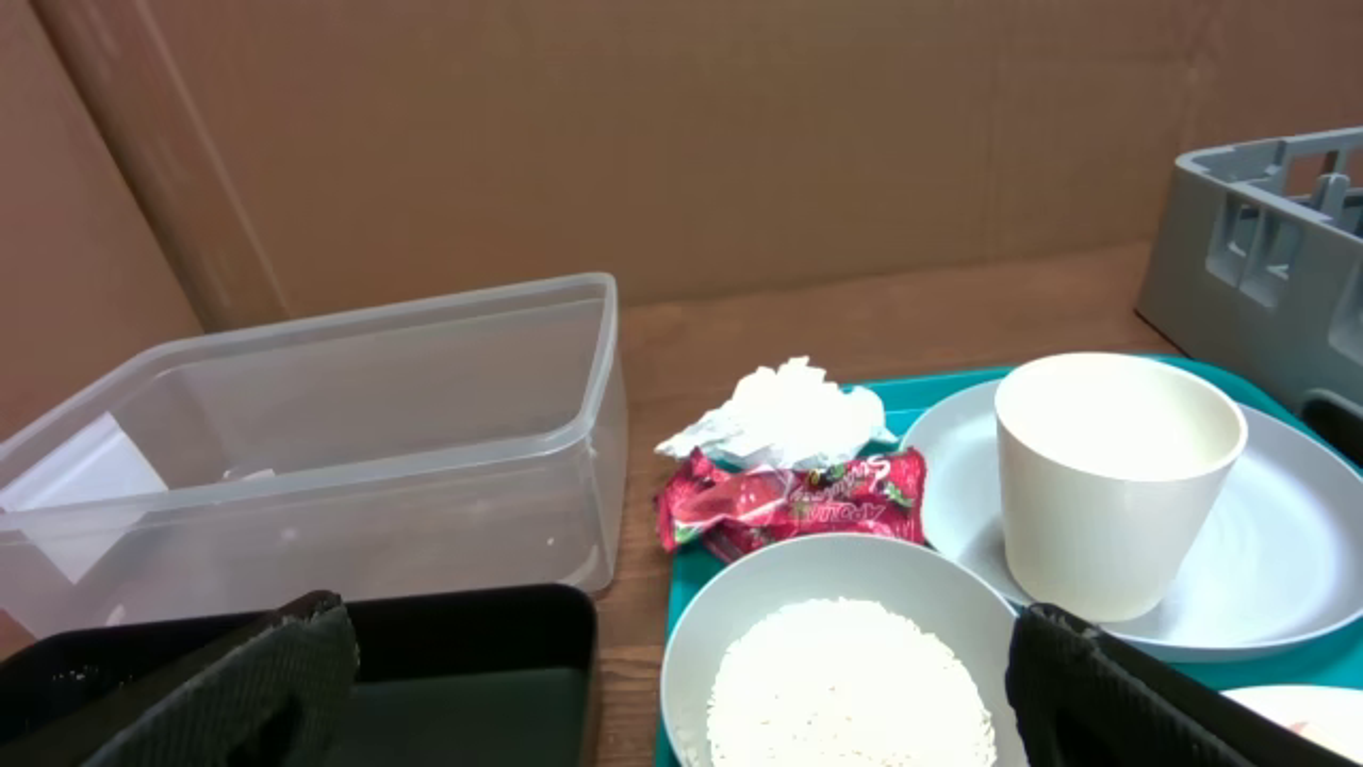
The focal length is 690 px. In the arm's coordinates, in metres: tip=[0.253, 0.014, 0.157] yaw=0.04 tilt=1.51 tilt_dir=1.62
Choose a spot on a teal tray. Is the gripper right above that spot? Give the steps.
Teal tray: at (1327, 661)
Going straight down, the gripper lands: below the picture
Gap right in the picture ≈ 0.206 m
Gap up in the picture ≈ 0.095 m
Picture right, in the arm's axes = (cos(yaw), sin(yaw)) = (cos(0.04), sin(0.04)) = (0.999, 0.040)
Picture up, in the arm's axes = (-sin(yaw), cos(yaw)) = (-0.040, 0.999)
Move = gap right × picture right + gap up × picture up = 0.206 × (0.999, 0.040) + 0.095 × (-0.040, 0.999) = (0.202, 0.103) m
Goal = tip + move = (0.253, 0.014) + (0.202, 0.103) = (0.455, 0.117) m
Distance to move = √(0.202² + 0.103²) = 0.227 m
Lined up (within 0.02 m)? 0.227 ≥ 0.02, so no
